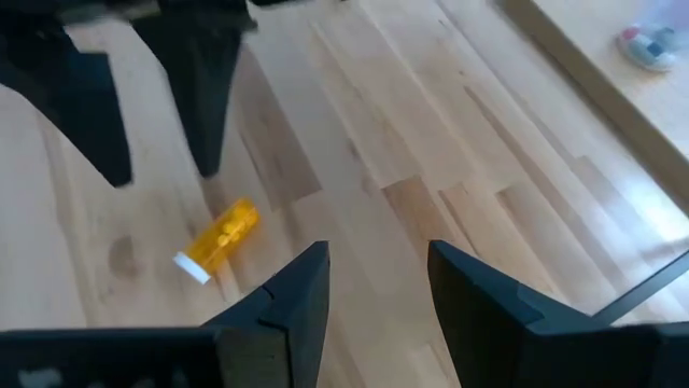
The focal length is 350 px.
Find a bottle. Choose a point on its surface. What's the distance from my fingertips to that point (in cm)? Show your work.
Where the fingertips would meet: pixel (385, 254), depth ≈ 10.9 cm
Bottle: pixel (207, 252), depth ≈ 23.9 cm
Forward = object depth − fingertip depth = 23.9 − 10.9 = 13.0 cm
Right of the fingertips ≈ -11.0 cm
Down from the fingertips ≈ 2.2 cm
Straight-line distance = √(forward² + right² + down²) = √(13.0² + (-11.0)² + 2.2²) = 17.2 cm
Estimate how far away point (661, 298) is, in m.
0.279
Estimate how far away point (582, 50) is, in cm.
17.6
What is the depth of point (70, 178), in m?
0.264
